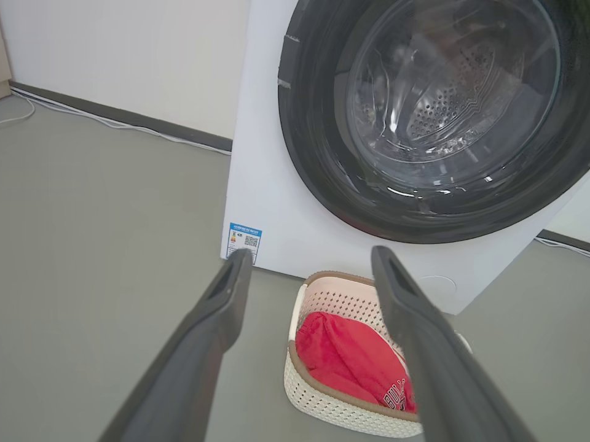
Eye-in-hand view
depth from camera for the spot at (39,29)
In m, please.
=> 1.174 m.
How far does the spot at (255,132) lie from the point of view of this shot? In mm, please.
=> 567 mm.
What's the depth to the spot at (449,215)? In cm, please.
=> 55.8 cm.
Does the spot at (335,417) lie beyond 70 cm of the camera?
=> No.
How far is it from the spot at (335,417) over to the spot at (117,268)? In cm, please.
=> 58.1 cm.
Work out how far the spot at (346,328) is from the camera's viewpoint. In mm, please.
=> 622 mm.
